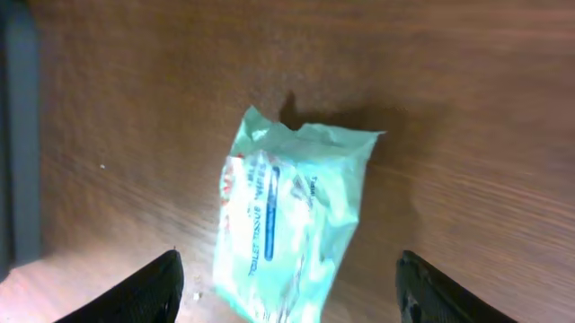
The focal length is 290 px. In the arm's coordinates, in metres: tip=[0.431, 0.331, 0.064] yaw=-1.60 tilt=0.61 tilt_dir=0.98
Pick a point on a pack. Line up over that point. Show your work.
Pack: pixel (292, 220)
Going straight down, the gripper lands at: (331, 229)
Gap right in the image: about -0.017 m
Gap up in the image: about 0.004 m
Image right, in the arm's axes = (cos(yaw), sin(yaw)) = (cos(-1.60), sin(-1.60)) = (-0.029, -1.000)
Image up, in the arm's axes = (-sin(yaw), cos(yaw)) = (1.000, -0.029)
Move = gap right * image right + gap up * image up = -0.017 * (-0.029, -1.000) + 0.004 * (1.000, -0.029) = (0.004, 0.017) m
Goal = tip + move = (0.431, 0.331) + (0.004, 0.017) = (0.435, 0.348) m
Distance to move = sqrt(0.004^2 + 0.017^2) = 0.017 m
Already lined up (within 0.02 m)? 0.017 < 0.02, so yes
